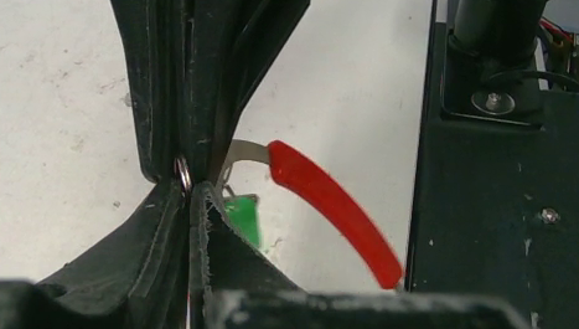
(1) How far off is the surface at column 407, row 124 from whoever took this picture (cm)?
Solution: 42.7 centimetres
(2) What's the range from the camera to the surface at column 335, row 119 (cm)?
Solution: 43.2 centimetres
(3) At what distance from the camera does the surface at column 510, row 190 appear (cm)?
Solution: 38.0 centimetres
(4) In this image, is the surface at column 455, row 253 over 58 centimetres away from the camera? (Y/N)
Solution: N
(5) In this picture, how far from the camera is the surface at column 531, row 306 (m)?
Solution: 0.321 metres
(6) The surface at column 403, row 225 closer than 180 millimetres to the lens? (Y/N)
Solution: N
